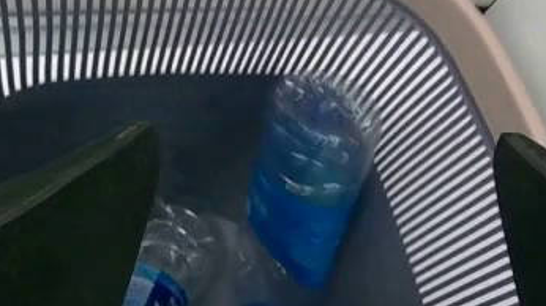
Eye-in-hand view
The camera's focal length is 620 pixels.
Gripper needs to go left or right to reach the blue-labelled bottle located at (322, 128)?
Relative to my fingers, the blue-labelled bottle located at (322, 128) is on my left.
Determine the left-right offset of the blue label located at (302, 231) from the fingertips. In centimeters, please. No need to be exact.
Relative to the jaws, the side-to-side position of the blue label located at (302, 231) is 2 centimeters to the left.
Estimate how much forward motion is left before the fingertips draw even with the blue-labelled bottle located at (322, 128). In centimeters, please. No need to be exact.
The remaining forward travel before the fingers are even with the blue-labelled bottle located at (322, 128) is 12 centimeters.
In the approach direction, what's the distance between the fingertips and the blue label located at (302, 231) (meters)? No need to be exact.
For the fingertips to be even with the blue label located at (302, 231), the arm must advance 0.08 meters.
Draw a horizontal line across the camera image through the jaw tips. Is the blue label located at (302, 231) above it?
No.
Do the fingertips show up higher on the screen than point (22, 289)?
Yes.
